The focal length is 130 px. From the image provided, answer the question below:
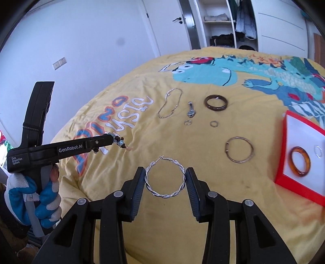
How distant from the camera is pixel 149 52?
6.451 ft

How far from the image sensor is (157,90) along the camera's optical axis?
1.649 ft

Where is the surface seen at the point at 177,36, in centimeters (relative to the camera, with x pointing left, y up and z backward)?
(-18.9, 156.1, -145.3)

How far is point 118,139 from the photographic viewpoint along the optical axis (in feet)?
0.71

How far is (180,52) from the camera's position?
1.04m

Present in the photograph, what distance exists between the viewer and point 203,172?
224 millimetres

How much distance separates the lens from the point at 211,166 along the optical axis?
22.9 centimetres

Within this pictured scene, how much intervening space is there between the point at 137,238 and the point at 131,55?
2.20 m

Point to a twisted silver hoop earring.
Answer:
[164, 178]

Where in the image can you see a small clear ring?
(318, 151)

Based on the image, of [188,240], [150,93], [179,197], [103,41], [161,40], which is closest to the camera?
[188,240]

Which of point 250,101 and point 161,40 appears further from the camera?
point 161,40

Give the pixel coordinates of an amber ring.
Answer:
(300, 164)

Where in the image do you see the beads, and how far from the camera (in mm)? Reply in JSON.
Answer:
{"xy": [120, 142], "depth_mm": 220}

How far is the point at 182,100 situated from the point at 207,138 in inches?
7.47

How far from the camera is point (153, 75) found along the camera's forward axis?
0.66 meters

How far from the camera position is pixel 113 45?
1329mm

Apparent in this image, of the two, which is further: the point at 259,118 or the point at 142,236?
the point at 259,118

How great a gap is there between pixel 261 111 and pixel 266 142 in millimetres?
115

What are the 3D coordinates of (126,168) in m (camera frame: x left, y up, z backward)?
(0.086, -0.068, -0.268)

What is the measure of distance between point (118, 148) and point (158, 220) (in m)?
0.21
